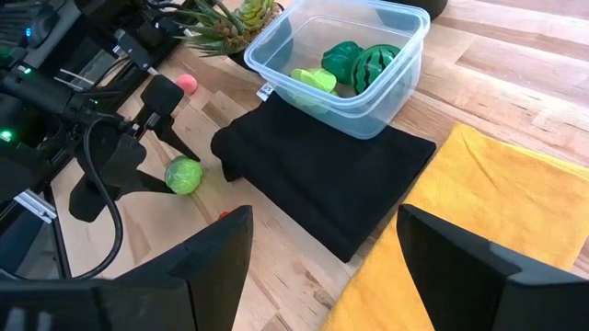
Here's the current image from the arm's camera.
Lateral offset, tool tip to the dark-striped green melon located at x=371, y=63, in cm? 6 to the right
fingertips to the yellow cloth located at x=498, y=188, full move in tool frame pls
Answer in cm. 15 to the right / 5 down / 13 forward
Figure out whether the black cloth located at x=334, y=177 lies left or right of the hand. right
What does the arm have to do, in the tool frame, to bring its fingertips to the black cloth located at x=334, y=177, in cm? 2 to the right / 7 down / 19 forward
